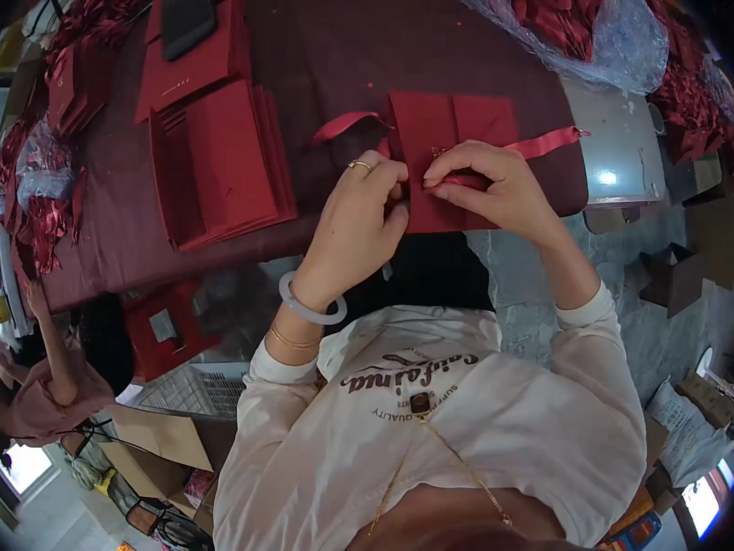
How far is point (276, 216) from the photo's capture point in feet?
0.761

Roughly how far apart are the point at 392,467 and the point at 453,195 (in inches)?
9.06

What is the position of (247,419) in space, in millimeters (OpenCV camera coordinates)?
(-124, 153, 249)

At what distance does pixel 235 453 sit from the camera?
0.211 metres

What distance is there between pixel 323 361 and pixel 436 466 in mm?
354

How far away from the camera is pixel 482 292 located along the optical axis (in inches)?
22.49

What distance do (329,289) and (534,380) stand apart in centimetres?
20.3

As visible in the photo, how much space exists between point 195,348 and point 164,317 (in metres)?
0.238

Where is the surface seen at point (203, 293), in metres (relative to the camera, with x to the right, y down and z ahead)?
(-0.754, 0.083, 1.141)

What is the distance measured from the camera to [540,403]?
0.617ft

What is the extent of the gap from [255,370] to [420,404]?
0.198 metres

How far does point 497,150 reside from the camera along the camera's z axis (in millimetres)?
193

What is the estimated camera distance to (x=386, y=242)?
0.226 metres

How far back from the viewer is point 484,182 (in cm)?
22.2

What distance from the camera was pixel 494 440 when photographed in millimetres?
175

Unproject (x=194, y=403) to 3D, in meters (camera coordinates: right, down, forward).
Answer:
(-0.980, 0.737, 1.265)

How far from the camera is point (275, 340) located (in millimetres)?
276

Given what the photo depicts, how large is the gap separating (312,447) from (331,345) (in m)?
0.286
